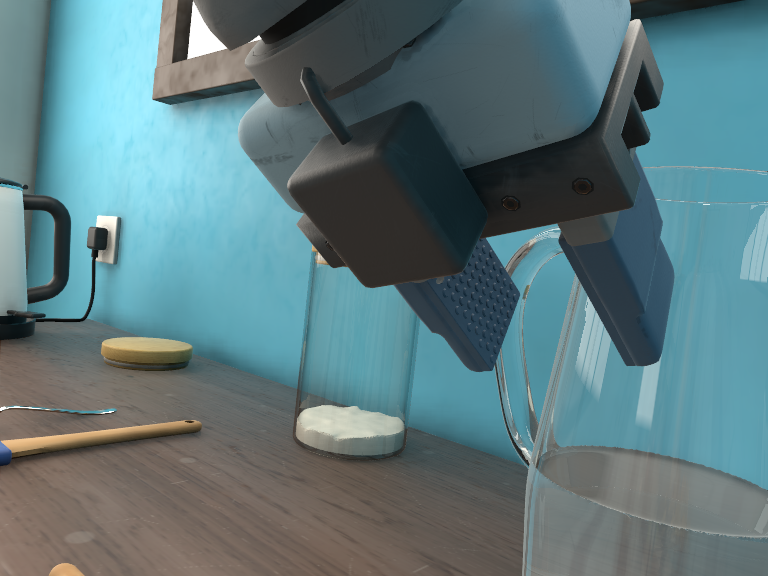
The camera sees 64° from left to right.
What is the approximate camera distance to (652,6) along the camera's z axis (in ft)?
1.524

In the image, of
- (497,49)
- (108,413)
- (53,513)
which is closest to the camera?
(497,49)

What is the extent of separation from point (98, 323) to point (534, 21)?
3.692 ft

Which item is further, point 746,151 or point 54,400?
point 54,400

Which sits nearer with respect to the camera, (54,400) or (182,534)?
(182,534)

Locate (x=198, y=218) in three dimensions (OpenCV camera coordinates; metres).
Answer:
(-0.275, -0.103, 0.915)

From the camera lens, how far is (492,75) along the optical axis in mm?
123

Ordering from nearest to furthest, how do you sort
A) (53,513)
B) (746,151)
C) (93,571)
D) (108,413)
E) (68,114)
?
(93,571)
(53,513)
(746,151)
(108,413)
(68,114)

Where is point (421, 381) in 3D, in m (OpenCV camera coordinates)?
(0.038, 0.094, 0.621)

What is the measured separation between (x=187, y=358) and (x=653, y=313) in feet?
2.287

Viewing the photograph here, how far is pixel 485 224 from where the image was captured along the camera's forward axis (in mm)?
149

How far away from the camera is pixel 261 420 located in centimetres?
58.6

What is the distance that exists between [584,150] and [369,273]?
5.7cm

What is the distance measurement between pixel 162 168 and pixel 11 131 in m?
0.577

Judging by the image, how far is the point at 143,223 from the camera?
3.373ft

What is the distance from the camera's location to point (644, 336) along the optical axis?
17.2 cm

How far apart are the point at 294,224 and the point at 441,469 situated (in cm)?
38.3

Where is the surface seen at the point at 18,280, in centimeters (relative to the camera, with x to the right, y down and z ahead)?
(-51.5, -1.1, 86.9)

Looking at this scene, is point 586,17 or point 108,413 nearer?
point 586,17

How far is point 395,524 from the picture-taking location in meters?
0.384

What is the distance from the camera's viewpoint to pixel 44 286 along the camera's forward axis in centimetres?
94.2

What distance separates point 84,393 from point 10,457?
0.210 metres

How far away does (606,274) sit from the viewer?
0.159 m
